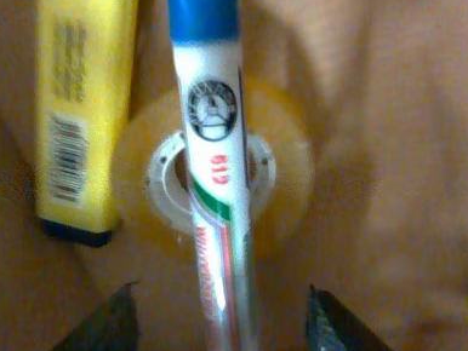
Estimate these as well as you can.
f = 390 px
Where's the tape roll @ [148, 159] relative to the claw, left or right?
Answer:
left
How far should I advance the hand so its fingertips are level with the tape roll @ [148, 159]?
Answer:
I'd say 2.7 centimetres.
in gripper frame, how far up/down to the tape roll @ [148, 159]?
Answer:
It's 2.7 centimetres up in the gripper's frame.
